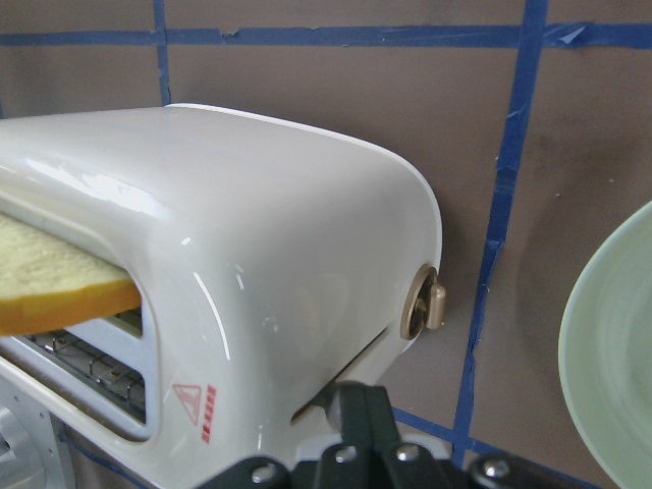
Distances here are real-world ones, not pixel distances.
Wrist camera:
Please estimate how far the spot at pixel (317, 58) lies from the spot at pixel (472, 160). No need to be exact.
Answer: ~0.11 m
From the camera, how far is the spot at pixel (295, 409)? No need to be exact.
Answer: ~0.15 m
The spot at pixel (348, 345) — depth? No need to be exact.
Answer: ~0.18 m
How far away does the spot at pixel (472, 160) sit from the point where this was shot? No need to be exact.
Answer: ~0.25 m
